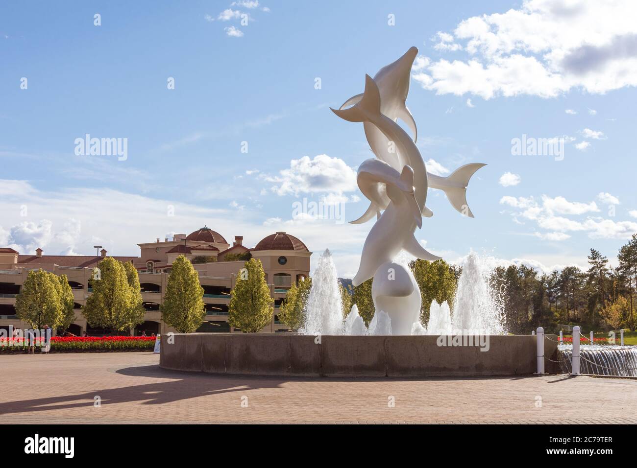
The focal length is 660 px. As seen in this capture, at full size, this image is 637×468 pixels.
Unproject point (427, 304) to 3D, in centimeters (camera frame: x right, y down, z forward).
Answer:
(829, 537, 5009)

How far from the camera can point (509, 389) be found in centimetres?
1393

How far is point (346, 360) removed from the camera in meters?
16.6

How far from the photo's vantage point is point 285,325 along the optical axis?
252ft

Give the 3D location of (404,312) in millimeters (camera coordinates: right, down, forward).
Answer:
(2774, 2507, 21047)

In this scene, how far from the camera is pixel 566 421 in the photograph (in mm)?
9602

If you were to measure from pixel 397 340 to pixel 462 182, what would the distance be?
8.76 metres

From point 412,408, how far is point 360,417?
4.69 feet

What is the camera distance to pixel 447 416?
9.98 metres

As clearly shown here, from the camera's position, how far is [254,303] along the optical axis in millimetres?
54625

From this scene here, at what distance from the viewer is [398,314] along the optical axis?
21016mm

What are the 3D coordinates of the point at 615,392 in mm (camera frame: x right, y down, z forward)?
(6253, 3346, 13805)

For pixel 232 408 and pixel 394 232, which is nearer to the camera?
pixel 232 408

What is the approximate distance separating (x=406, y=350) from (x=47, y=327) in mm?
36081

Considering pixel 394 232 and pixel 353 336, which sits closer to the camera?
pixel 353 336

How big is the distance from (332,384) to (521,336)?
234 inches

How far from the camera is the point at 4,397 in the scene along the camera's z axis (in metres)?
12.6

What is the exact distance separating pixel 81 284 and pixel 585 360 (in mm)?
56589

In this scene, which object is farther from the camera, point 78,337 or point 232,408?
point 78,337

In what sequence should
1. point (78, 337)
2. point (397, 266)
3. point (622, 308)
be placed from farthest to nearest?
point (622, 308) → point (78, 337) → point (397, 266)

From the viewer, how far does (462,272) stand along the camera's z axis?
32062mm
